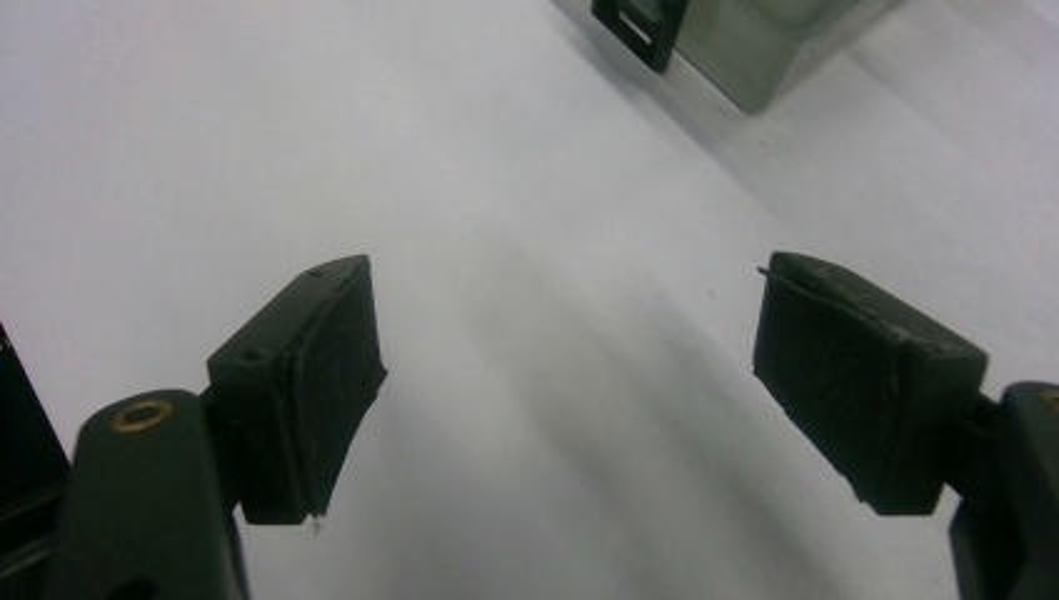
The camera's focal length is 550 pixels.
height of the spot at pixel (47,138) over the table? 0.0 cm
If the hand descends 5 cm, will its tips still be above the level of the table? Nope
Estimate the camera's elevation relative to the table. 13.1 cm
